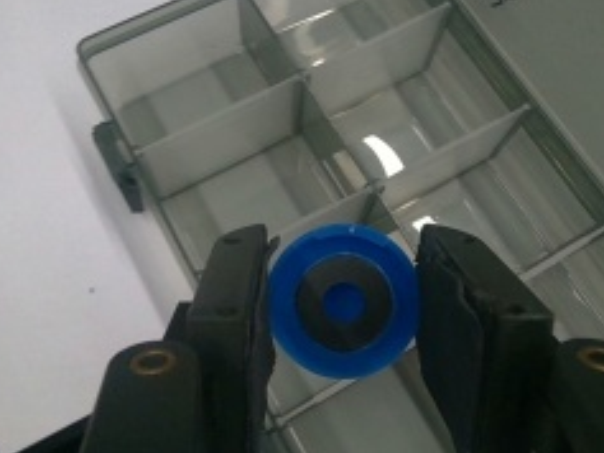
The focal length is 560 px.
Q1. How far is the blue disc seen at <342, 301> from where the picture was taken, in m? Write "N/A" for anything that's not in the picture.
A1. 0.093 m, roughly.

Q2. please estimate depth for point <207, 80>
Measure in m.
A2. Close to 0.238 m.

